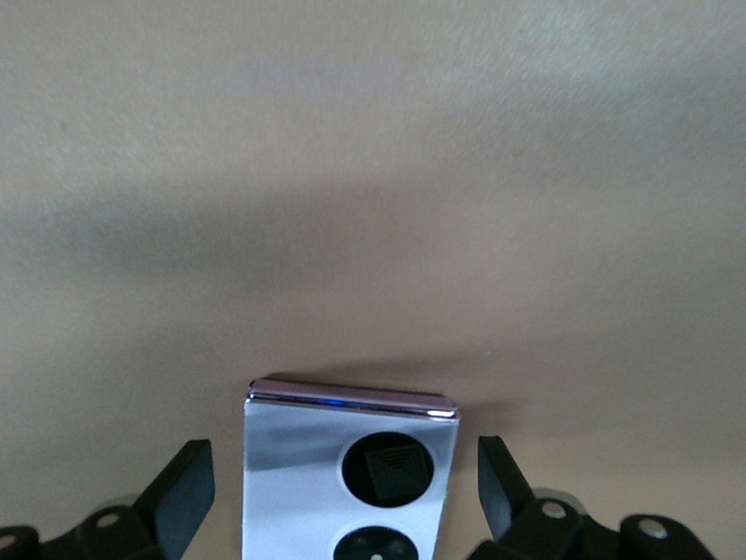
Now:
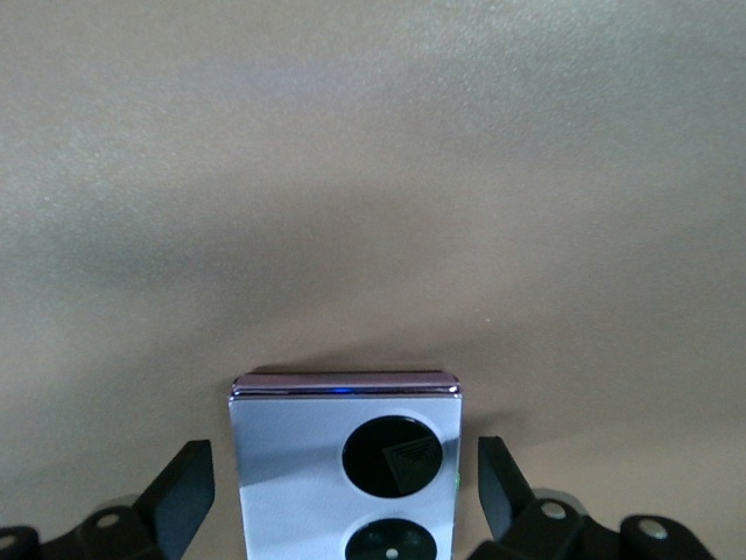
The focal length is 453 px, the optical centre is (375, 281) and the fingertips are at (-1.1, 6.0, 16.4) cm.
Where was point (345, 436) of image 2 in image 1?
[346, 446]
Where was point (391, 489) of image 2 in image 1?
[382, 499]
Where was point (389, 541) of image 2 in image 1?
[376, 548]
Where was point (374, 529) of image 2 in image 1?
[363, 534]
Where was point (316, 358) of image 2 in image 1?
[326, 370]
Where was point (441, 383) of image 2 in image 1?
[440, 407]
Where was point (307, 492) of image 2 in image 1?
[305, 495]
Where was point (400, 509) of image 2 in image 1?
[389, 518]
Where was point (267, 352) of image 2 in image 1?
[281, 360]
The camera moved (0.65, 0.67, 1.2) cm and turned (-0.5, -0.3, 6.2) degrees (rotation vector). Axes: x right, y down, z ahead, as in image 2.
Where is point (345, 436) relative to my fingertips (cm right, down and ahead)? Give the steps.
Same point in image 1: (346, 446)
Lens distortion: small
With the camera's turn undone = (346, 446) rotated by (0.5, 0.3, -6.2) degrees = (366, 444)
Shift in x = 366 − 345 = 21 px
Pixels from centre = 366 − 375 = -9 px
Depth = (focal length × move right − pixels from centre × move ahead) / shift = (453 × 0.65 − (-9) × 1.2) / 21 = (294.45 − (-10.8)) / 21 = 305.25 / 21 = 14.5 cm
Right of the camera = (x − centre x) × depth / focal length = (345 − 375) × 14.5 / 453 = -1.0 cm
Down from the camera = (y − centre y) × depth / focal length = (436 − 281) × 14.5 / 453 = 5.0 cm
From the fingertips = (right, down, depth) − fingertips = (-1.0, 5.0, 14.5) − (-1.1, 6.0, 16.4) = (0.1, -1.0, -1.9) cm
Would closing now pinch that exact spot? maybe
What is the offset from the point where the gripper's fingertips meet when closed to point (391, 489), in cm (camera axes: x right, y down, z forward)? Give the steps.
Same point in image 1: (382, 499)
Lens distortion: small
With the camera's turn undone = (382, 499) rotated by (0.5, 0.3, -6.2) degrees = (408, 492)
Shift in x = 408 − 391 = 17 px
Pixels from centre = 408 − 375 = 33 px
Depth = (focal length × move right − pixels from centre × move ahead) / shift = (453 × 0.65 − 33 × 1.2) / 17 = (294.45 − 39.6) / 17 = 254.85 / 17 = 15.0 cm
Right of the camera = (x − centre x) × depth / focal length = (391 − 375) × 15.0 / 453 = 0.5 cm
Down from the camera = (y − centre y) × depth / focal length = (489 − 281) × 15.0 / 453 = 6.9 cm
From the fingertips = (right, down, depth) − fingertips = (0.5, 6.9, 15.0) − (-1.1, 6.0, 16.4) = (1.6, 0.9, -1.4) cm
Would closing now pinch that exact spot? yes
